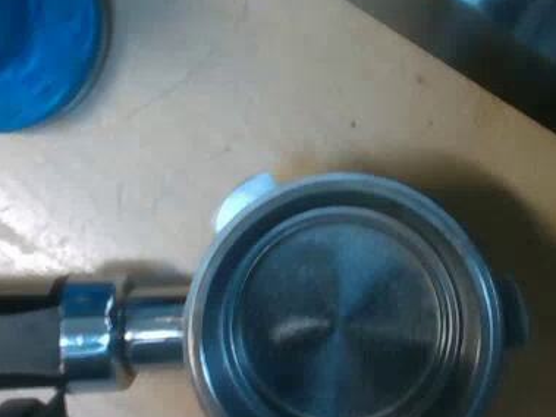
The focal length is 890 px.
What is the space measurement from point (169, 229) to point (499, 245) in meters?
0.075

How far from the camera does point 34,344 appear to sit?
188 millimetres

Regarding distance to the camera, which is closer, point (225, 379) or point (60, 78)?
point (225, 379)

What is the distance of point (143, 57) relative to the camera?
0.208 m

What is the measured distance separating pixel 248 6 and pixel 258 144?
0.031 meters

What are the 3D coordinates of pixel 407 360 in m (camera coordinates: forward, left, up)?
(0.171, -0.025, -0.029)

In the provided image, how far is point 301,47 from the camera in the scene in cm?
20.3

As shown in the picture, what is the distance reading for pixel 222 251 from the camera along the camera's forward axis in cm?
16.4

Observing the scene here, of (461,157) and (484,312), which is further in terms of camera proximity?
(461,157)

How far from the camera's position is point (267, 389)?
0.565 ft

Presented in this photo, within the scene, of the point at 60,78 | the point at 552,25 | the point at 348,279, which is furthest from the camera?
the point at 60,78

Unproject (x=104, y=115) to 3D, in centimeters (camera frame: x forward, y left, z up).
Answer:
(21.0, 4.0, 2.1)

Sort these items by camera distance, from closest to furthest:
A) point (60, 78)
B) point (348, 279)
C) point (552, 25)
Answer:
point (552, 25) → point (348, 279) → point (60, 78)

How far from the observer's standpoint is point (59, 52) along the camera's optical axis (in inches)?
7.64

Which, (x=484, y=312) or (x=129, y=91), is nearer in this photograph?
(x=484, y=312)

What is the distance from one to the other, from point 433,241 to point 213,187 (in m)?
0.061

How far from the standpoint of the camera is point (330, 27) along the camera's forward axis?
0.202 meters

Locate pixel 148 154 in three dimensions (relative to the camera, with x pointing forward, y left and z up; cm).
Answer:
(20.9, 3.0, 1.2)

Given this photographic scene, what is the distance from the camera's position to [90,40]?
197 millimetres

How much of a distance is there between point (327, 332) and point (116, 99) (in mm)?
77

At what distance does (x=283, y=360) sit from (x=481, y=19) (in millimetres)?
73

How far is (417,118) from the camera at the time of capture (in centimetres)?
20.1
